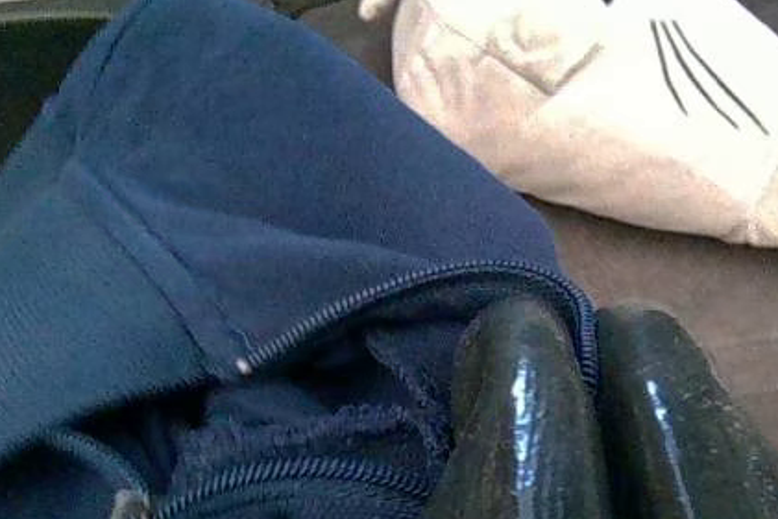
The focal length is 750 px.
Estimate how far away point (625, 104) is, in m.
0.435
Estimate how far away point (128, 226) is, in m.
0.136
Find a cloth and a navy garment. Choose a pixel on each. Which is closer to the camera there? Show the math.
Cloth: pixel (610, 82), depth ≈ 43.5 cm
Navy garment: pixel (230, 261), depth ≈ 12.5 cm
Depths: 12.5 < 43.5
Answer: navy garment
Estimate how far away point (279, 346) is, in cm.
11.3
